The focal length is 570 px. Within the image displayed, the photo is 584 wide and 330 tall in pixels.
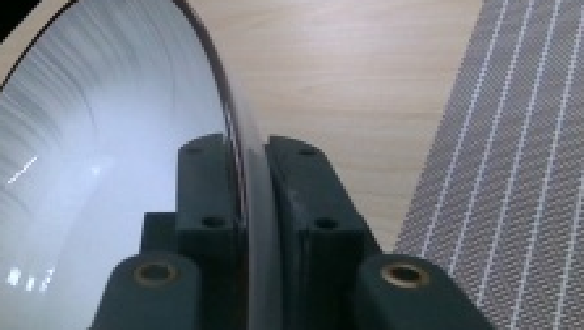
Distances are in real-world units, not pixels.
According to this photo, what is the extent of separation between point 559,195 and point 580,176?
12 millimetres

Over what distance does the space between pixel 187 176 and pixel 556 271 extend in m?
0.184

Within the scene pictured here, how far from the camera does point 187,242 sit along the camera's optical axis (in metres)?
0.076

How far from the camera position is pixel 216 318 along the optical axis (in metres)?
0.077

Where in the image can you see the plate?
[87,176]

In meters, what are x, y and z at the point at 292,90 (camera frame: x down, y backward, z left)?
(-0.046, -0.355, 0.001)

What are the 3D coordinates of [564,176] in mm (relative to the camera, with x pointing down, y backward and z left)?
(5, -255, -110)

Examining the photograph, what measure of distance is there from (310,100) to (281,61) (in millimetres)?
49

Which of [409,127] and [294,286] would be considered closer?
[294,286]

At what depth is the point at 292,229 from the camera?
0.082 m

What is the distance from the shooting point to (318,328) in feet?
0.265

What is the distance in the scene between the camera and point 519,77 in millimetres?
299

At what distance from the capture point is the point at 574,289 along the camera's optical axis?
0.224m

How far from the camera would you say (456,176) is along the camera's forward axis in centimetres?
27.2

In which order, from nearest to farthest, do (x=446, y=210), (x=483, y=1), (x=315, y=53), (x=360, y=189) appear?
(x=446, y=210)
(x=360, y=189)
(x=483, y=1)
(x=315, y=53)

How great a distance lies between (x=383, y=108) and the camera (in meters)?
0.318

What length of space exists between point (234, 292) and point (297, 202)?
0.64 inches

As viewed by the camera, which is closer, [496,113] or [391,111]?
[496,113]
